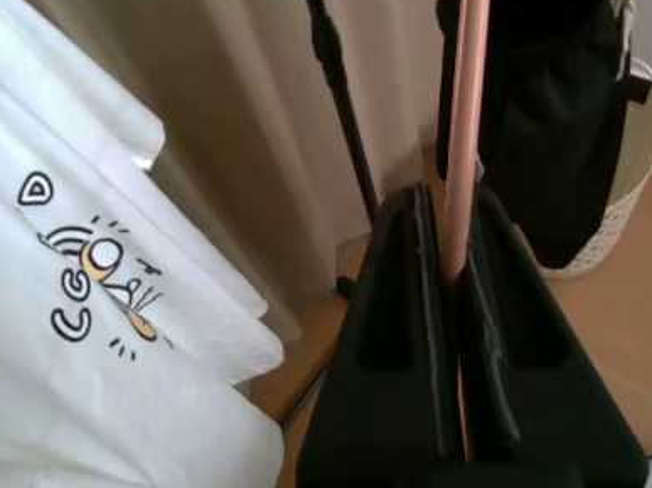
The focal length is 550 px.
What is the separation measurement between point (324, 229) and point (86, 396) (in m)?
0.820

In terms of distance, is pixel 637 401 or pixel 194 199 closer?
pixel 194 199

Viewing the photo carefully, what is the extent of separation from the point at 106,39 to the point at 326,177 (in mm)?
578

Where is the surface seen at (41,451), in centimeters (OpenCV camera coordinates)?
(-19.7, 14.6, 42.1)

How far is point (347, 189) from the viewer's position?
1.276m

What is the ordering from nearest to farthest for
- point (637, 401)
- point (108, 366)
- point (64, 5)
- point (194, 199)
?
point (108, 366), point (64, 5), point (194, 199), point (637, 401)

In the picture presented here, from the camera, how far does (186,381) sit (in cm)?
64.2

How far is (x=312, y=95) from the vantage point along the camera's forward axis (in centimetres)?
103.6

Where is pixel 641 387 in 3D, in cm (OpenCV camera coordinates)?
(66.3, 30.3, 108.1)

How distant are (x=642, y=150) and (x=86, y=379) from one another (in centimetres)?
102.8

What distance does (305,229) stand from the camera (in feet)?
3.794

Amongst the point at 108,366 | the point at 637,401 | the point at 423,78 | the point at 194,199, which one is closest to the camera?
the point at 108,366

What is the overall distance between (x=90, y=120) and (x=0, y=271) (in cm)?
22.3

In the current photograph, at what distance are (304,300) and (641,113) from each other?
2.904 ft

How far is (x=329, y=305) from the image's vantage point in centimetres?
136.7

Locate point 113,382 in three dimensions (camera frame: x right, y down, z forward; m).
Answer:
(-0.188, 0.125, 0.532)

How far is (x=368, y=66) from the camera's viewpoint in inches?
44.48

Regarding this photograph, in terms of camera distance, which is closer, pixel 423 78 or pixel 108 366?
pixel 108 366

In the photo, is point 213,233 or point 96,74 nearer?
point 96,74

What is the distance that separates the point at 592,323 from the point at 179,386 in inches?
36.99

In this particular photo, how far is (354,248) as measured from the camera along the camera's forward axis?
141.4cm

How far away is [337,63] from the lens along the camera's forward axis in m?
0.659

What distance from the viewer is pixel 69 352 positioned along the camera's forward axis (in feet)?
1.593
